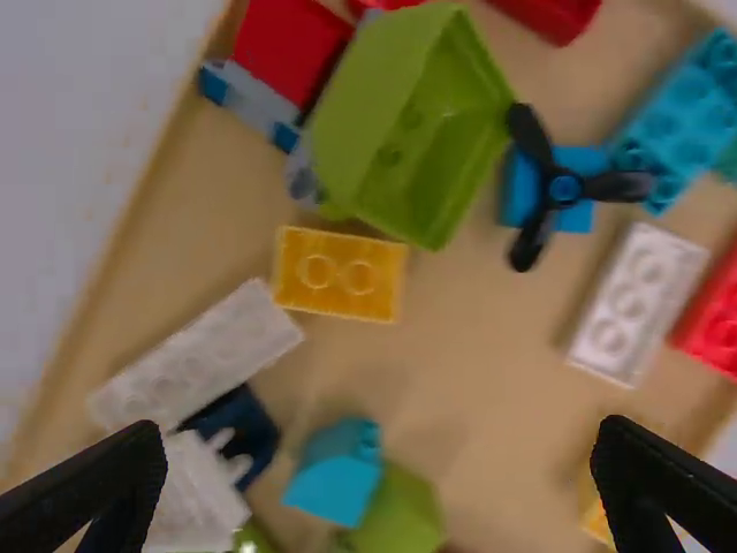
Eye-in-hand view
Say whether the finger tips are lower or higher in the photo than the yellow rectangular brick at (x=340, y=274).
lower

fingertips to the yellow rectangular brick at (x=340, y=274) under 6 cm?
no

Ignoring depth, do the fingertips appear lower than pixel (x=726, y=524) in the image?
no

